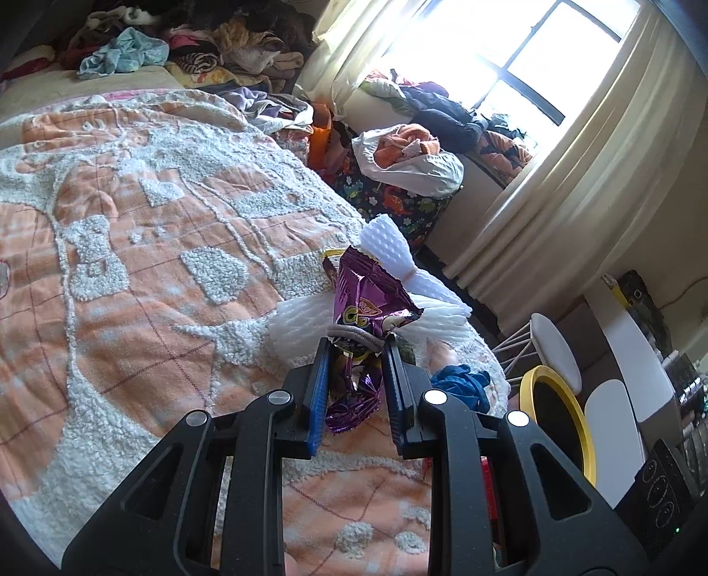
Q1. Which has more distance from the camera: the crumpled purple wrapper located at (361,310) or the spot at pixel (357,208)?
A1. The spot at pixel (357,208).

Q2. So which is further, the bed located at (133,248) or the spot at pixel (435,126)?
A2. The spot at pixel (435,126).

Q3. what is distance of the spot at pixel (439,107) to the camera
A3. About 48.1in.

Q4. Find the depth of the spot at pixel (184,83).
A4. About 33.5in.

Q5. Does the spot at pixel (502,426) lie beyond 5.1in of the camera? Reply YES or NO.
A5. NO.

Q6. How far does the camera sit from the spot at pixel (514,326)?
A6. About 49.4in.

Q7. Camera distance of the spot at pixel (289,362)?
A7. About 6.8in.

